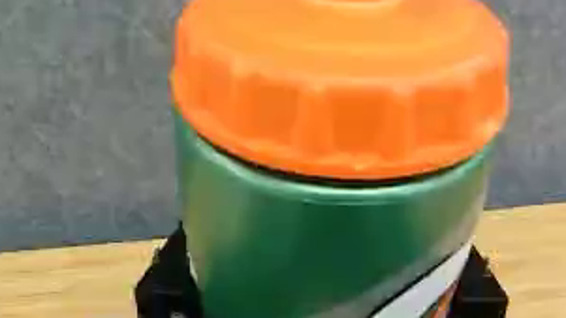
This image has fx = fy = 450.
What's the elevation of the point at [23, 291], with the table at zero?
Approximately 0.0 cm
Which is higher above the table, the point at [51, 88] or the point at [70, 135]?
The point at [51, 88]
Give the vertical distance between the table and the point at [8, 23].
Approximately 14.3 cm
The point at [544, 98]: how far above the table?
Approximately 7.9 cm
